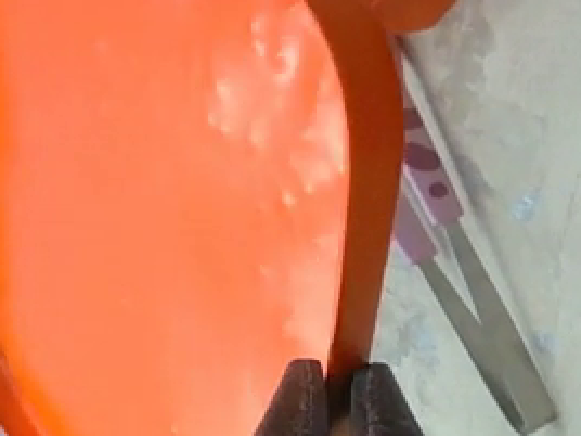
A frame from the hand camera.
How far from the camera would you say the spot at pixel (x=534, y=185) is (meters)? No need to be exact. 0.44m
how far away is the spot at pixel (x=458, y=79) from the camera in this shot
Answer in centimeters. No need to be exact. 48cm
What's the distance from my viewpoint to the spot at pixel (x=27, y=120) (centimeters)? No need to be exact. 25cm
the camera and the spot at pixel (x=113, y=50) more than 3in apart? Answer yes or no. yes
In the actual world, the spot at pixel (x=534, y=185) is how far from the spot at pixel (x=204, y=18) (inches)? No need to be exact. 12in
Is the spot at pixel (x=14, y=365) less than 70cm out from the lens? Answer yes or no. yes
